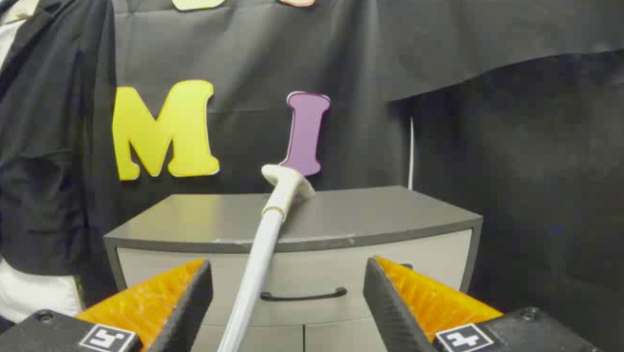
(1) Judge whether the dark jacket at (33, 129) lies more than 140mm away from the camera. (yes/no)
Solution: yes
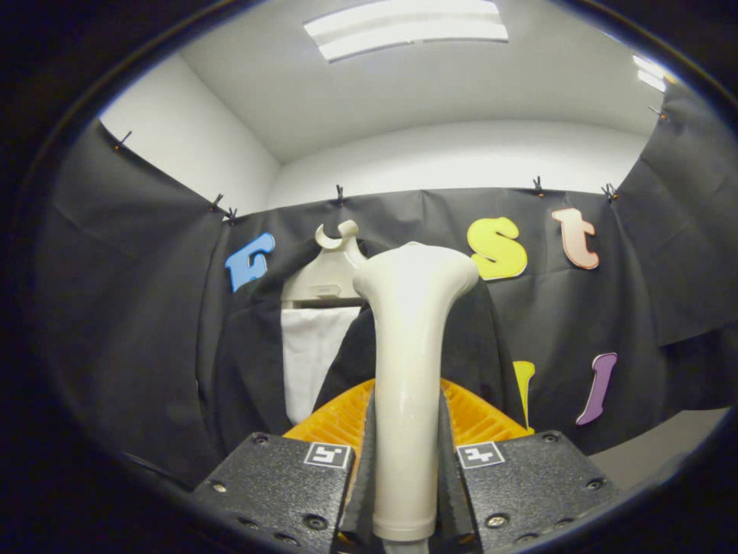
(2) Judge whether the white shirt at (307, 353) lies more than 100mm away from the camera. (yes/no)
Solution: yes
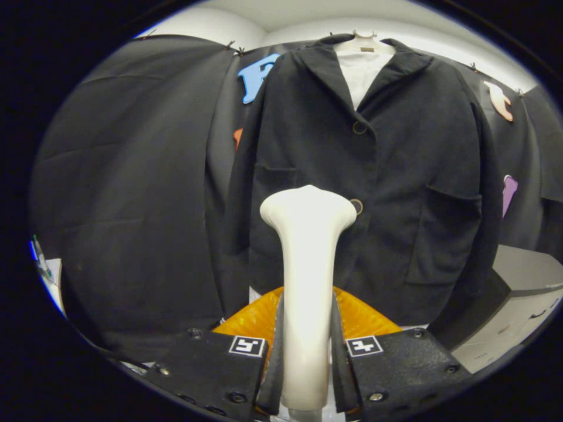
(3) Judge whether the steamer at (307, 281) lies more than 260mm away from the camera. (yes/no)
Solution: no
